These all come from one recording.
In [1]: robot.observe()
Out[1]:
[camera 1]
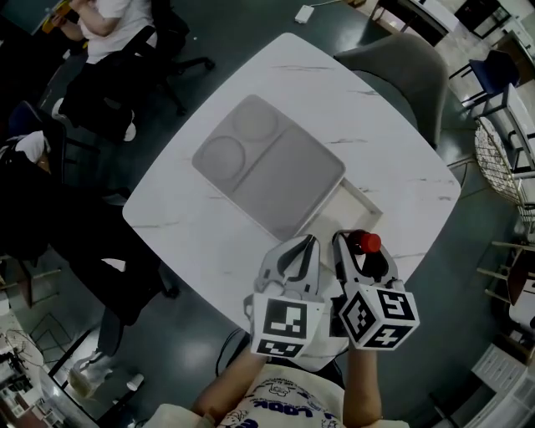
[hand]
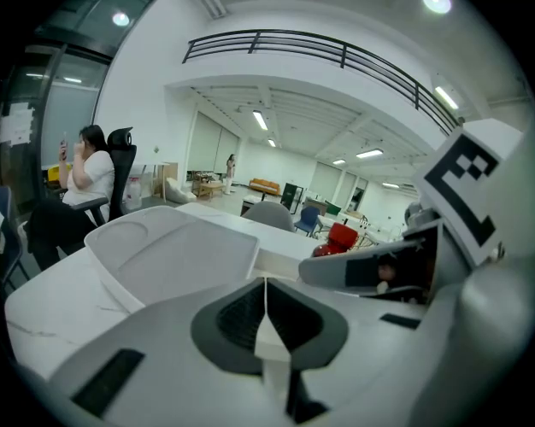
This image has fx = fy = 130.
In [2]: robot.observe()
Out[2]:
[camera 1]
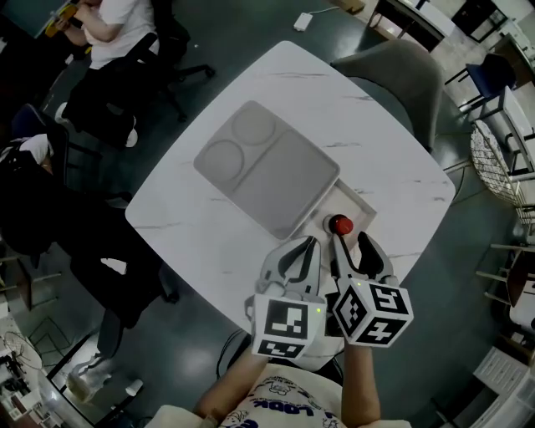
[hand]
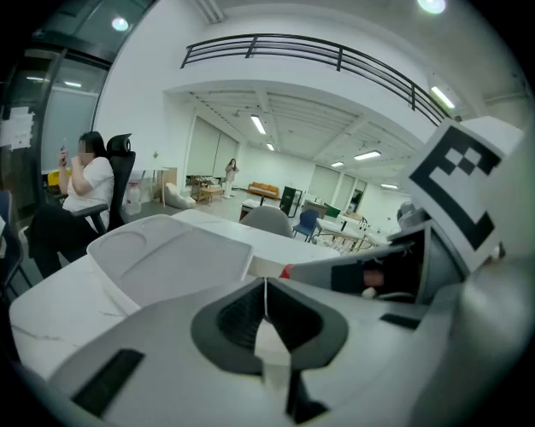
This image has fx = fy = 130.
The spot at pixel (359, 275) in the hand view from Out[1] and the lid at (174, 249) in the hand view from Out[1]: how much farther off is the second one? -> 0.07 meters
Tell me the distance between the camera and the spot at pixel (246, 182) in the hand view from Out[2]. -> 5.35 meters
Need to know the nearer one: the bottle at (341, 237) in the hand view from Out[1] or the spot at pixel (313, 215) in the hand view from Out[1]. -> The bottle at (341, 237) in the hand view from Out[1]
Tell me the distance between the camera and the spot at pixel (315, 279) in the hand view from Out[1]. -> 0.11 meters
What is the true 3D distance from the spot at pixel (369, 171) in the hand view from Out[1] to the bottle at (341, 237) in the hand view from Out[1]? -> 6.18 meters
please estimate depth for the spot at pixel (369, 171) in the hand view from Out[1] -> 4.38 meters
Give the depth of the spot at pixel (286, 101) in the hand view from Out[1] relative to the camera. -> 2.21 meters
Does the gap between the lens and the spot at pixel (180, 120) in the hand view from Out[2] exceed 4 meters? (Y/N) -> N
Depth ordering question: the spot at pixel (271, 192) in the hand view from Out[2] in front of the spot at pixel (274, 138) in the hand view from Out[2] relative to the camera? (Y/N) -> N
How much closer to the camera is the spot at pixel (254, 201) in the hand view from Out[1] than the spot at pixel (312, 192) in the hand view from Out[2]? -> 3.29 meters
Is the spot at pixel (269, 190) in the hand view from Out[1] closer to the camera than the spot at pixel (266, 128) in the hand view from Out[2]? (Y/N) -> N
